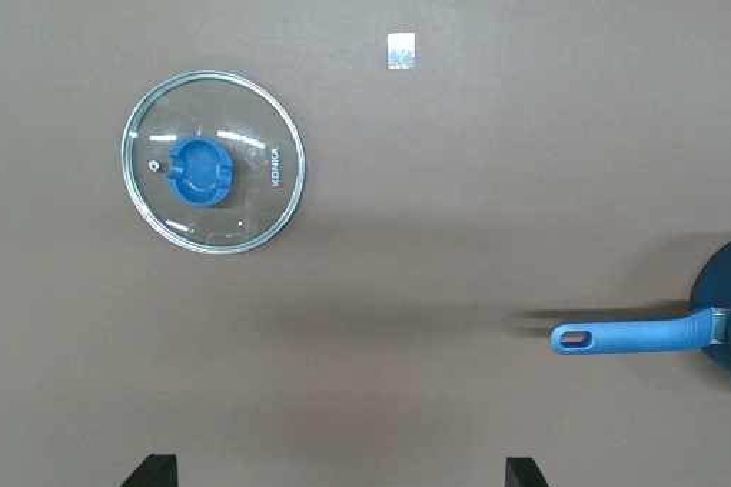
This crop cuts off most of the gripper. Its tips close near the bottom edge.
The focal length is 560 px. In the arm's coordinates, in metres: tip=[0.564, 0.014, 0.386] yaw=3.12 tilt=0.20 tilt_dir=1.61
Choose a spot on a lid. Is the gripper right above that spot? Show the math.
Lid: at (213, 182)
Spot straight below the gripper: (363, 209)
Gap right in the picture ≈ -0.130 m
Gap up in the picture ≈ 0.037 m
Picture right, in the arm's axes = (cos(yaw), sin(yaw)) = (cos(3.12), sin(3.12)) = (-1.000, 0.022)
Picture up, in the arm's axes = (-sin(yaw), cos(yaw)) = (-0.022, -1.000)
Move = gap right × picture right + gap up × picture up = -0.130 × (-1.000, 0.022) + 0.037 × (-0.022, -1.000) = (0.129, -0.040) m
Target = tip + move = (0.564, 0.014) + (0.129, -0.040) = (0.693, -0.026) m
Length of the move = √(0.129² + (-0.040)²) = 0.135 m
Lined up (within 0.02 m)? 0.135 ≥ 0.02, so no
